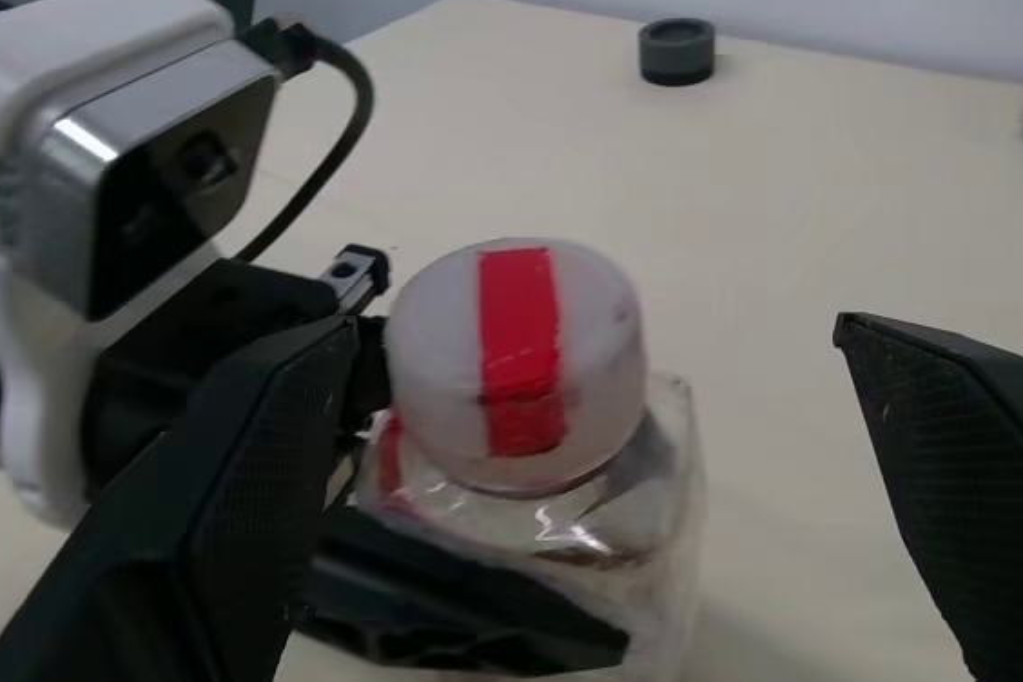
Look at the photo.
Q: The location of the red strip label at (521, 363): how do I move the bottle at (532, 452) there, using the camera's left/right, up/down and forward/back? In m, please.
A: left: 0.001 m, then up: 0.013 m, then back: 0.006 m
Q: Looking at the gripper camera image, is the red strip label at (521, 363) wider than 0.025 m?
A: nope
